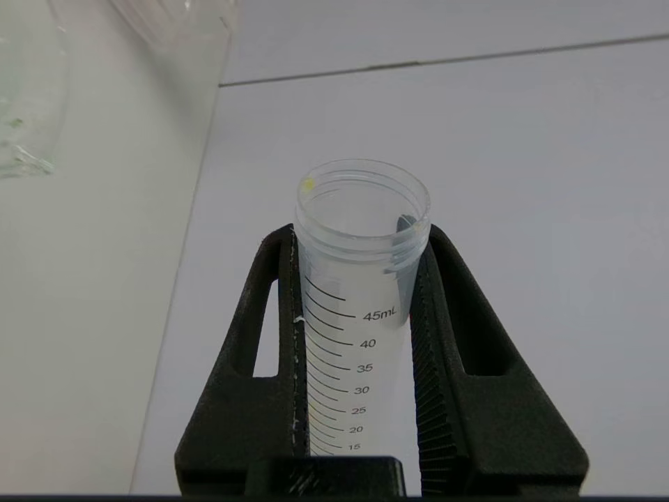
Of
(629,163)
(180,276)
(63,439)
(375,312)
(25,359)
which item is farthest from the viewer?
(180,276)

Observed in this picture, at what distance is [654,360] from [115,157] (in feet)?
1.225

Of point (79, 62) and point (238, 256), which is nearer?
point (79, 62)

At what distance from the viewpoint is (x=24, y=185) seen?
9.62 inches

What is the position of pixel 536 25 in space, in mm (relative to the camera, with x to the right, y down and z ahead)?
(163, -182, 374)

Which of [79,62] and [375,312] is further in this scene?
[79,62]

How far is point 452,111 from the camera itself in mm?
371

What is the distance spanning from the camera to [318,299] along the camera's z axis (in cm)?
15.8

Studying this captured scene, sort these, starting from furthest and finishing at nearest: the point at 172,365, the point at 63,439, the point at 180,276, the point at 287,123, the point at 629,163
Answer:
the point at 287,123 → the point at 180,276 → the point at 172,365 → the point at 629,163 → the point at 63,439

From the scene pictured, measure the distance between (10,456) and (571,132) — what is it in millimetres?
414

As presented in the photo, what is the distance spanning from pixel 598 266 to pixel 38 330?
13.78 inches

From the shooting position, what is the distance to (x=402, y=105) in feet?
1.263

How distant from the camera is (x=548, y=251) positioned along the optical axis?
1.037 feet

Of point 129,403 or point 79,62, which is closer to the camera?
point 79,62

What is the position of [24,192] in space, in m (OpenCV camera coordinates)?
(-0.173, -0.032, 0.244)

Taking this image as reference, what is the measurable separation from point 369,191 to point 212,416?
4.00 inches

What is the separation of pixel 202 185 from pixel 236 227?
62 millimetres

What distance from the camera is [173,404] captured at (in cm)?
34.7

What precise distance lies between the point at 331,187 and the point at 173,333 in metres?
0.254

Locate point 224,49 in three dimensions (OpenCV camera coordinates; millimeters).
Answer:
(-113, -206, 461)

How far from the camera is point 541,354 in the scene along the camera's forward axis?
0.295 metres

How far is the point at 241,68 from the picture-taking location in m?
0.450

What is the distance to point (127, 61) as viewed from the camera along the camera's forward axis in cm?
32.4
